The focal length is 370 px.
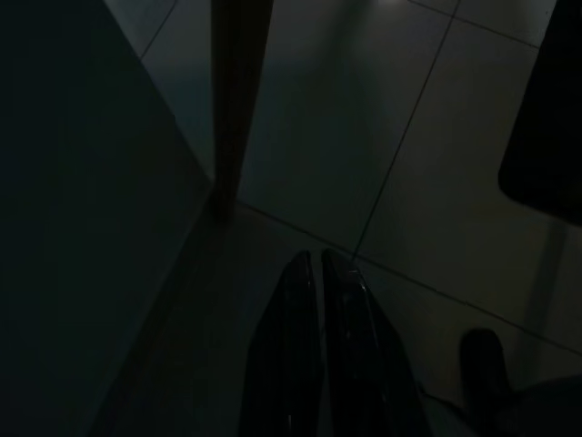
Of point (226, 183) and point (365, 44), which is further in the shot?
point (365, 44)

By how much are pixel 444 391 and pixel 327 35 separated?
2.350ft

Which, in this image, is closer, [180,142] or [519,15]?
[180,142]

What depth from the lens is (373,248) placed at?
0.653 meters

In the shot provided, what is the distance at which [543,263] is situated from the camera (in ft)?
2.119

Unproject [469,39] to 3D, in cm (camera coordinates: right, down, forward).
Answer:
(37.6, -37.7, 75.8)

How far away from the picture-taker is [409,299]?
0.633m

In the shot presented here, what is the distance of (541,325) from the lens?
622 mm

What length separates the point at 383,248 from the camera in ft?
2.142

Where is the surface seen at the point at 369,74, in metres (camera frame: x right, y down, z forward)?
(0.161, -0.297, 0.745)

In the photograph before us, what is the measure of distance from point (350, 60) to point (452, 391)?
25.63 inches

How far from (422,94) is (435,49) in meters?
0.110

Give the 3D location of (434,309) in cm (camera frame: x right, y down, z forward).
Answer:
(24.9, 15.6, 63.0)

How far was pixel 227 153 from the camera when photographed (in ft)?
1.550

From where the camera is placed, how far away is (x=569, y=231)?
2.155ft

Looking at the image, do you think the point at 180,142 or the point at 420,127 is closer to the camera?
the point at 180,142

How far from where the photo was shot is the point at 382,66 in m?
0.748

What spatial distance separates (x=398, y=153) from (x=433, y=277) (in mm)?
240

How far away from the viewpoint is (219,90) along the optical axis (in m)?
0.364

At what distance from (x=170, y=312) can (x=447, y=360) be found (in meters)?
0.475
